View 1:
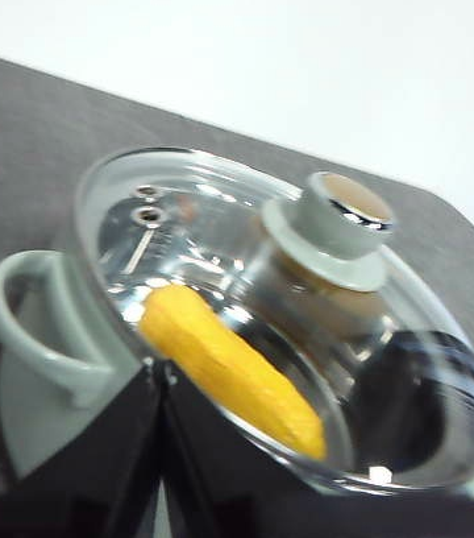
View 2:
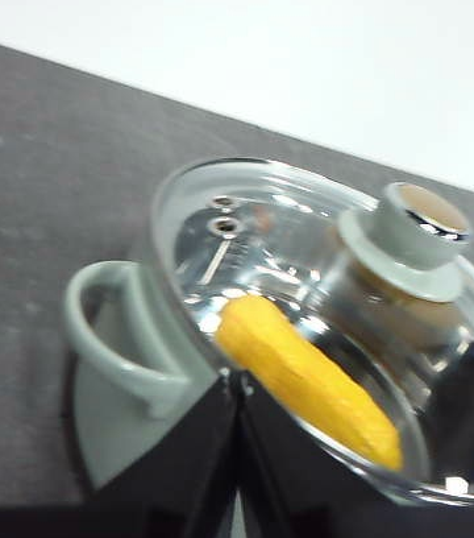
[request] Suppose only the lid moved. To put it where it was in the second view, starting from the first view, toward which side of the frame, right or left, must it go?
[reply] right
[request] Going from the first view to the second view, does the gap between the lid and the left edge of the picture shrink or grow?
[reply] grow
